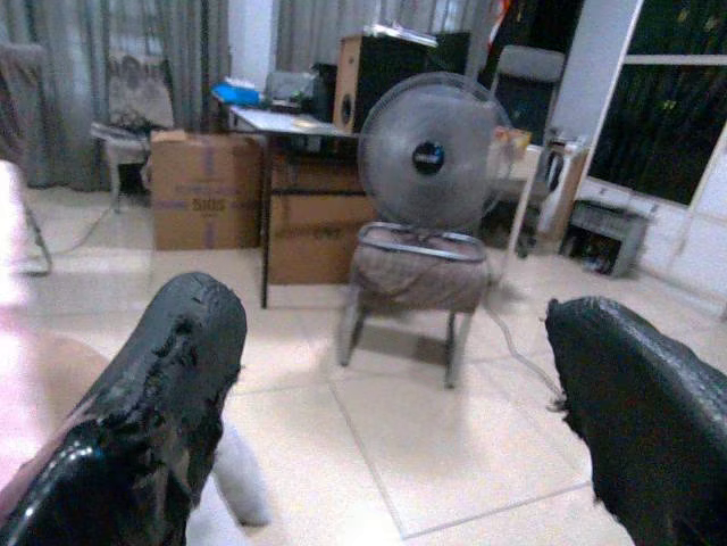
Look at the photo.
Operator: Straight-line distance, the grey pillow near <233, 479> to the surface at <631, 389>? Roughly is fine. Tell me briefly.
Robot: Somewhere around 0.92 m.
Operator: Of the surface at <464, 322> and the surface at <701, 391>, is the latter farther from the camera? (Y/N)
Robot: N
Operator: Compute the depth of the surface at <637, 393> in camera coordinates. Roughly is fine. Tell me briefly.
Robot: About 0.07 m from the camera.
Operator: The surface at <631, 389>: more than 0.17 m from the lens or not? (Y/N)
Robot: N
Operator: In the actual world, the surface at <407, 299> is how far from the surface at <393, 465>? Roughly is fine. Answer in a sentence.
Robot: The distance is about 0.46 m.
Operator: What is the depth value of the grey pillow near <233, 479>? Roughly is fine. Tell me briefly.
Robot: About 0.87 m.
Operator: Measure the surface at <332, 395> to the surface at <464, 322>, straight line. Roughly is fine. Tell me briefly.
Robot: 0.45 m or so.
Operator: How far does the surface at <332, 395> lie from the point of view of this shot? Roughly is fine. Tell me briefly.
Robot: Looks like 1.38 m.
